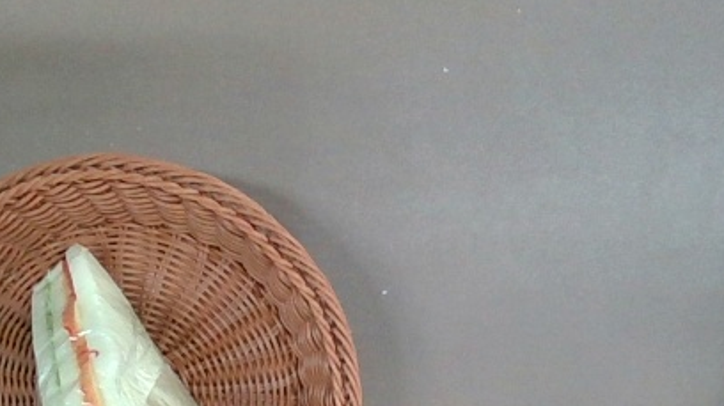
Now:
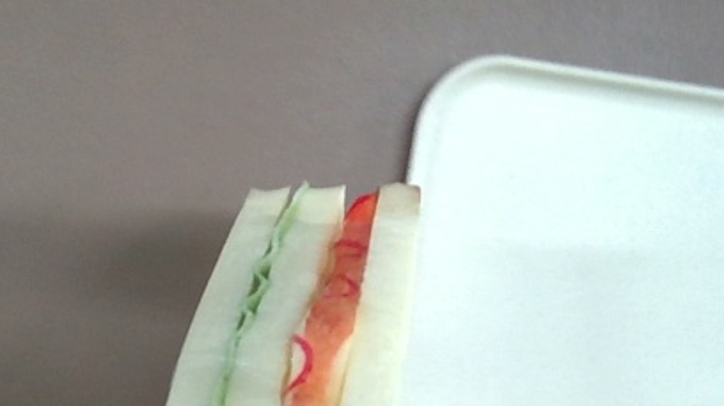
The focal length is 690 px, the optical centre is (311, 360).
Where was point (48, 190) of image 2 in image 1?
[508, 357]
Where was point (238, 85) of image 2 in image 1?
[647, 273]
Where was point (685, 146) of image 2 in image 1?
out of view
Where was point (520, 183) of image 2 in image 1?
out of view
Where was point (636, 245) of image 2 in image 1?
out of view
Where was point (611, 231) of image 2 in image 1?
out of view
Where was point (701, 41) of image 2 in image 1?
out of view
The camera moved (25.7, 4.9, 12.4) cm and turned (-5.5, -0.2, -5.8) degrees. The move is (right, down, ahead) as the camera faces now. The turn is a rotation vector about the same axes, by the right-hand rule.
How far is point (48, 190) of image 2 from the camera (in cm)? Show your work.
Match in image 1: (508, 357)
Lens distortion: small
With the camera's turn undone = (508, 357) rotated by (5.5, 0.2, 5.8) degrees = (514, 311)
Disparity in x = 514 - 48 = 466 px
Pixels from centre = 514 - 311 = 203 px
Depth = (focal length * move right - pixels from centre * move ahead) / disparity = (690 * 25.7 - 203 * 12.4) / 466 = (17733 - 2517.2) / 466 = 15215.8 / 466 = 32.7 cm
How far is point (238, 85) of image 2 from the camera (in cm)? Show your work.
Match in image 1: (647, 273)
Lens distortion: small
With the camera's turn undone = (647, 273) rotated by (5.5, 0.2, 5.8) degrees = (665, 240)
Disparity in x = 665 - 238 = 427 px
Pixels from centre = 665 - 311 = 354 px
Depth = (focal length * move right - pixels from centre * move ahead) / disparity = (690 * 25.7 - 354 * 12.4) / 427 = (17733 - 4389.6) / 427 = 13343.4 / 427 = 31.2 cm
